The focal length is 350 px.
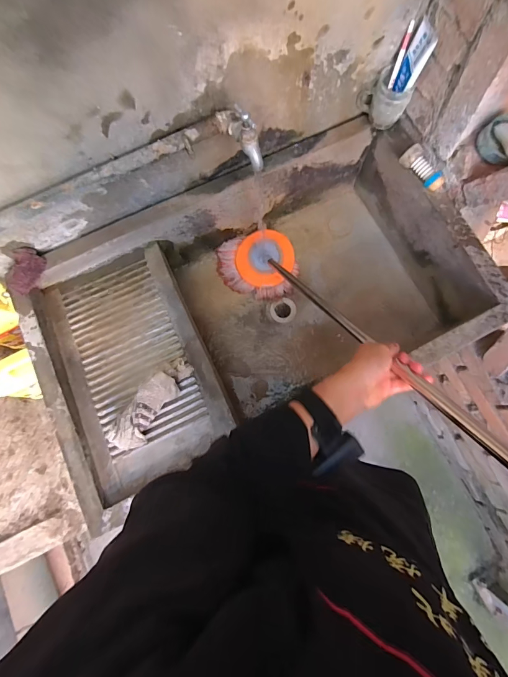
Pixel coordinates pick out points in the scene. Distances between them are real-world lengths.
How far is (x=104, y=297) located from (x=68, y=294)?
74 mm

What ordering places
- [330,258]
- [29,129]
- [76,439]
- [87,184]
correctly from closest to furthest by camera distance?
[29,129] → [87,184] → [76,439] → [330,258]

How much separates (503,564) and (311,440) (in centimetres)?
134.1

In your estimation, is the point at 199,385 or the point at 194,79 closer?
the point at 194,79

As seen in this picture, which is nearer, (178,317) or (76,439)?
(76,439)

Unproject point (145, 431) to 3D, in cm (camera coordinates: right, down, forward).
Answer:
(-19.2, 16.2, 64.3)

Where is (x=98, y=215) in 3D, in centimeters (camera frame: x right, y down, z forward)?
(-30.0, -23.9, 66.7)

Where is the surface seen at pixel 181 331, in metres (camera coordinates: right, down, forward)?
(-0.142, -0.016, 0.695)

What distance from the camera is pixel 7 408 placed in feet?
2.934

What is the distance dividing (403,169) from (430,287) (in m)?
0.287

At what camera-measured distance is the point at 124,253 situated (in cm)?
74.5

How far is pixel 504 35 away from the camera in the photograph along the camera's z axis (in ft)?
1.536

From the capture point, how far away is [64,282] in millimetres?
725

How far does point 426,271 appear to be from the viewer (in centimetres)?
83.9

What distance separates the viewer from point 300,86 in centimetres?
58.5

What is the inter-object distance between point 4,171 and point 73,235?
20.1 centimetres

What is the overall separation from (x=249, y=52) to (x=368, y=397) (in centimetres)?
50.7

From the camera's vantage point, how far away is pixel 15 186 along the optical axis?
513 mm

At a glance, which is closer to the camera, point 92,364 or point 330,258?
point 92,364

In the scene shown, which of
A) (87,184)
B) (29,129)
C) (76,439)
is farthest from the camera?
(76,439)

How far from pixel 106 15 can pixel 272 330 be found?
0.651 metres

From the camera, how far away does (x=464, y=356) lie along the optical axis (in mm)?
948

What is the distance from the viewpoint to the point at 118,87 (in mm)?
447
